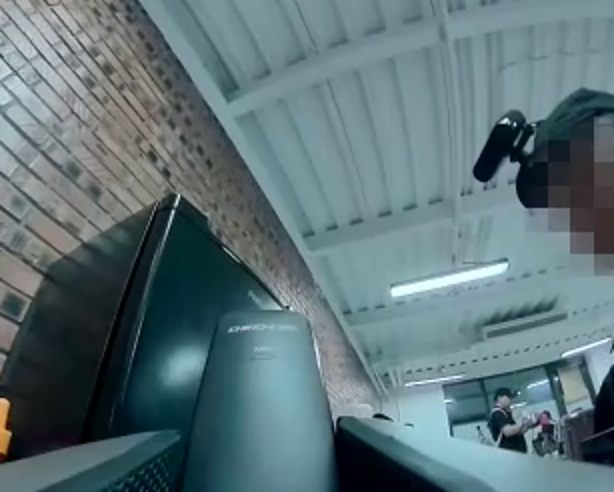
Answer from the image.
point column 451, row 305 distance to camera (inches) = 144.3
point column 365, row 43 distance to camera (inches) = 63.2
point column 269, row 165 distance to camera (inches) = 90.3
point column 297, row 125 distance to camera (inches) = 81.3
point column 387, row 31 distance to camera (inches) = 63.4
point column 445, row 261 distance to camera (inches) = 128.7
